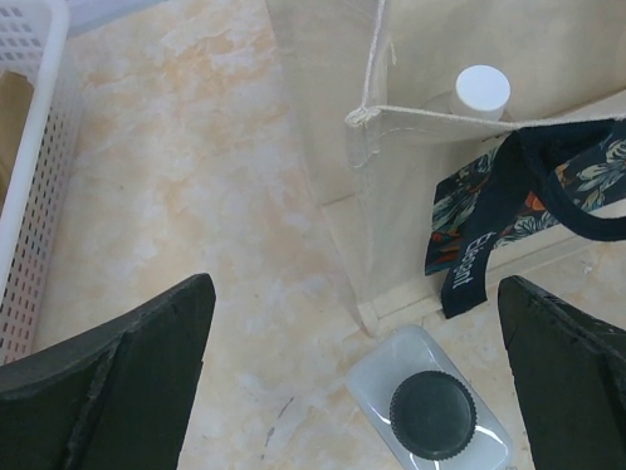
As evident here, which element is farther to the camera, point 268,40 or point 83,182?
point 268,40

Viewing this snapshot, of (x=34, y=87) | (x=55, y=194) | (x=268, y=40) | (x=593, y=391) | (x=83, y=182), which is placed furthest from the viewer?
(x=268, y=40)

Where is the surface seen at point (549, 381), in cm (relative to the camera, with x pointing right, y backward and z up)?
(5.3, -10.6, -3.3)

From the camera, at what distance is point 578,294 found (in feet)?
1.244

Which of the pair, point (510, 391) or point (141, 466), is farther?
point (510, 391)

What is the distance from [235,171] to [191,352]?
322mm

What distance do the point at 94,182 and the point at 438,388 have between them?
36.8cm

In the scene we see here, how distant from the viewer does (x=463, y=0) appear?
319 mm

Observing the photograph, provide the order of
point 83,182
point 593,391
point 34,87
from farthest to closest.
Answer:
1. point 83,182
2. point 34,87
3. point 593,391

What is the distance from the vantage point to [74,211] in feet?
1.460

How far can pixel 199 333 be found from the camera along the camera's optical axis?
0.467ft

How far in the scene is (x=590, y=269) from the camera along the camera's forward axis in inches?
15.13

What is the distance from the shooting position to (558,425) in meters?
0.102

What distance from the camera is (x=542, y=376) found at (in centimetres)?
11.1

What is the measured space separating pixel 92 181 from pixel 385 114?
36.6 centimetres

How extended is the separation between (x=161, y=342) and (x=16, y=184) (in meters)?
0.278

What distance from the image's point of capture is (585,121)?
0.166 m

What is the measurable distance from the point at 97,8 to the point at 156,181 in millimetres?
221

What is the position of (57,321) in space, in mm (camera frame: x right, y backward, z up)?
(-206, -413, -69)

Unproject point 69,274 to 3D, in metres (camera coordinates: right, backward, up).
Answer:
(-0.202, -0.426, -0.033)

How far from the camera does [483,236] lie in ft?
0.951

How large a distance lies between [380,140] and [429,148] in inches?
1.26

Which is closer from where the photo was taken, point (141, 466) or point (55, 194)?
point (141, 466)
